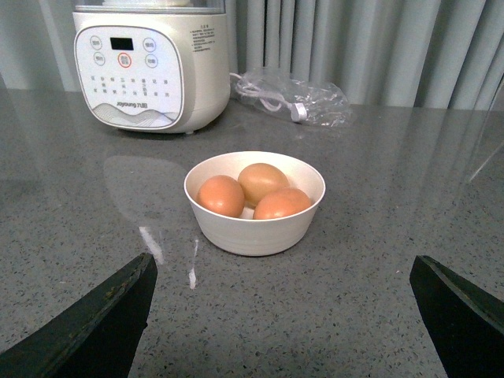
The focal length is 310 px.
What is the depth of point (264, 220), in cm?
22.3
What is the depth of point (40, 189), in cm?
34.7
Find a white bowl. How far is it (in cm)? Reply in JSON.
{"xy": [242, 235], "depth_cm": 23.5}
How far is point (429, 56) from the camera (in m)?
0.637
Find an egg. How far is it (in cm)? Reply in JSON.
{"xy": [221, 196], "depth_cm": 26.5}
